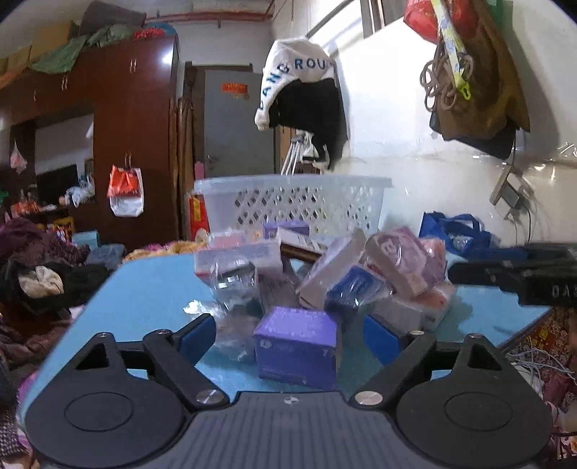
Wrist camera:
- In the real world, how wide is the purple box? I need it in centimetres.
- Roughly 5.2 cm.
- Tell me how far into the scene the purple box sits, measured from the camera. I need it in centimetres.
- Roughly 15.5 cm.
